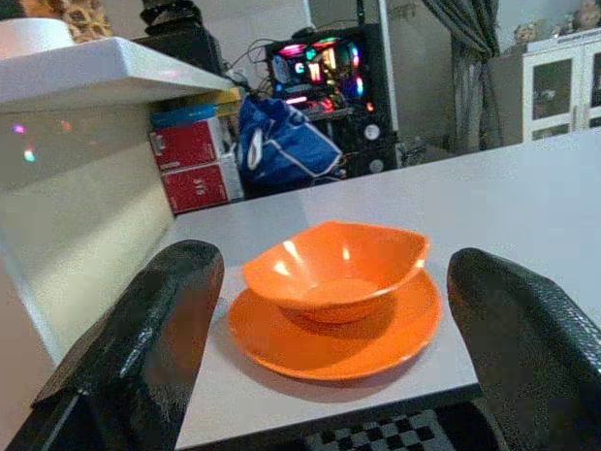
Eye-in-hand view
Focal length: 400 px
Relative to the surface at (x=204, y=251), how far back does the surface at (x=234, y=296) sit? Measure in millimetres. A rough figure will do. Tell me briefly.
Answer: About 402 mm.
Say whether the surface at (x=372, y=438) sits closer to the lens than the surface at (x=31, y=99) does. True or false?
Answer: False
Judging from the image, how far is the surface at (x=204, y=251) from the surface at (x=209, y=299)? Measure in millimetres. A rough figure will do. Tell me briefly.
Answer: I'd say 12 mm.
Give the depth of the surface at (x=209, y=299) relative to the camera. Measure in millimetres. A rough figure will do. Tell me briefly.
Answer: It's 94 mm away.
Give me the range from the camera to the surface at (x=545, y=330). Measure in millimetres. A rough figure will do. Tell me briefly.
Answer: About 65 mm.
